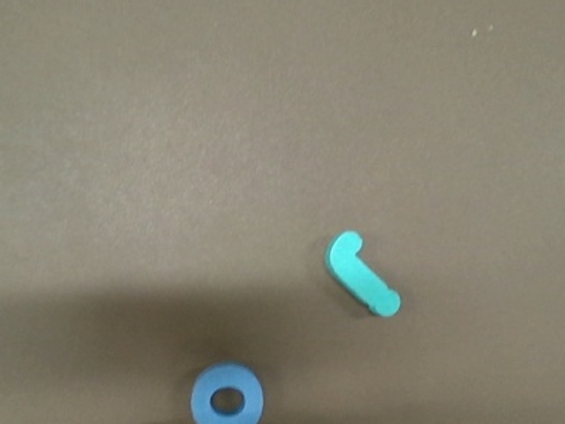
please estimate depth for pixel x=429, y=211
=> about 20.2cm
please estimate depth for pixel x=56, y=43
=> about 18.1cm
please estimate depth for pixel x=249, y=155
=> about 19.1cm
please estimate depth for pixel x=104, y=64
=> about 18.4cm
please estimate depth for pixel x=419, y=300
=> about 19.9cm
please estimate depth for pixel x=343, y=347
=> about 19.3cm
